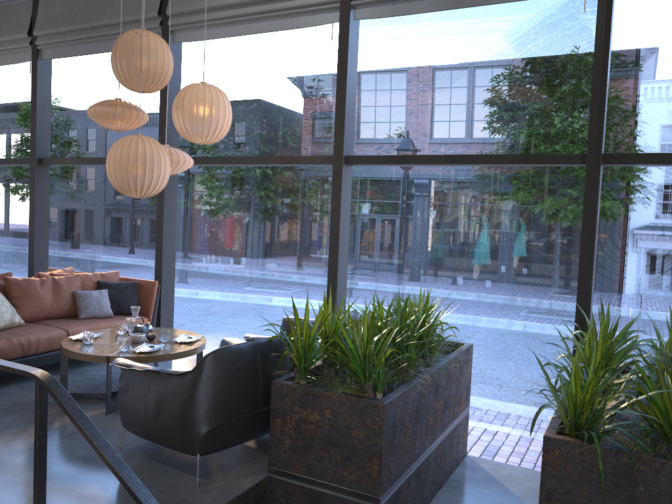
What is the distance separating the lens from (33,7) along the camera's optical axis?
691 centimetres

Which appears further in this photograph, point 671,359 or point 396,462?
point 671,359

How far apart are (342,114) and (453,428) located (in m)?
2.74

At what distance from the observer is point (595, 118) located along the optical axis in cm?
416

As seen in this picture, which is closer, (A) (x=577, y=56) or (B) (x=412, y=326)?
(B) (x=412, y=326)

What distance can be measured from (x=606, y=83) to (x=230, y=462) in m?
3.60

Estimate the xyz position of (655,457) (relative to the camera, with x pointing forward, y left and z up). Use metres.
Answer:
(2.45, -1.35, -0.86)

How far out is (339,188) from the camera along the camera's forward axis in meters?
5.12

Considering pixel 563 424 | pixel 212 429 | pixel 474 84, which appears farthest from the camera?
pixel 474 84

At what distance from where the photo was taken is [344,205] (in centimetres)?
517

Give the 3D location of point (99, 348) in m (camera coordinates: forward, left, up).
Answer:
(4.34, 1.76, -0.72)

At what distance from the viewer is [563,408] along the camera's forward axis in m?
2.78

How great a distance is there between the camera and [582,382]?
3.26 m

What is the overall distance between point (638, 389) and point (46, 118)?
22.9ft

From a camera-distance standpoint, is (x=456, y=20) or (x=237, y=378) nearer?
(x=237, y=378)

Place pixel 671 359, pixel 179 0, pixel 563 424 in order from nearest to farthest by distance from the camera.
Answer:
pixel 563 424
pixel 671 359
pixel 179 0

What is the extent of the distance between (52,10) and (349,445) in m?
6.27

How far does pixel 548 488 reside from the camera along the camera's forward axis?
2639mm

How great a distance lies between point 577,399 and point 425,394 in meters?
1.12

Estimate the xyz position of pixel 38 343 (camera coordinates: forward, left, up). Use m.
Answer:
(4.86, 2.48, -0.76)

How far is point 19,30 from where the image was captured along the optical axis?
22.9ft

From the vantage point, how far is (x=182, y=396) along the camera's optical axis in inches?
125

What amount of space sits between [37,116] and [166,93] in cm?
206
